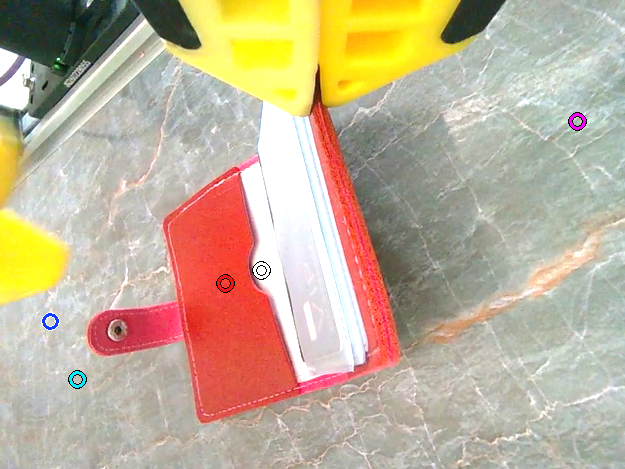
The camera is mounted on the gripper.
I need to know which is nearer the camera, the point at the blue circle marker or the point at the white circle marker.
point at the white circle marker

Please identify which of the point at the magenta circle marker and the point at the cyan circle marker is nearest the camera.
point at the magenta circle marker

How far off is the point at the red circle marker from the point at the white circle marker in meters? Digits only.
0.021

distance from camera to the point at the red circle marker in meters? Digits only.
0.171

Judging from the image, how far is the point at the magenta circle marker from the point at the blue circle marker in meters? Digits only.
0.373

